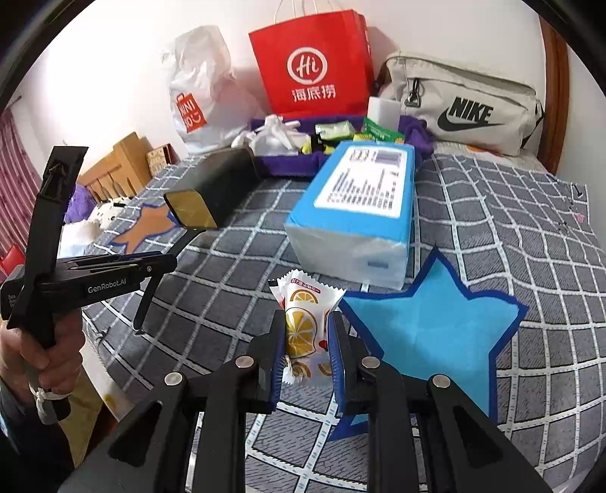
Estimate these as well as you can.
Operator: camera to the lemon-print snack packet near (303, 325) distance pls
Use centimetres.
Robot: ~11.0cm.
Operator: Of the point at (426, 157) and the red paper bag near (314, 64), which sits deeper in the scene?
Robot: The red paper bag near (314, 64).
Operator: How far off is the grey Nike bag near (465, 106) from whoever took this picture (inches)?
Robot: ~11.1in.
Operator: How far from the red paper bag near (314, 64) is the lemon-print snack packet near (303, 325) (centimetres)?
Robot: ~47.7cm.
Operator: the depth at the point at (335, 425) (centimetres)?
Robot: ~11.5cm.
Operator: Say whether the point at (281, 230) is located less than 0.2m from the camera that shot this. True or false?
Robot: False.
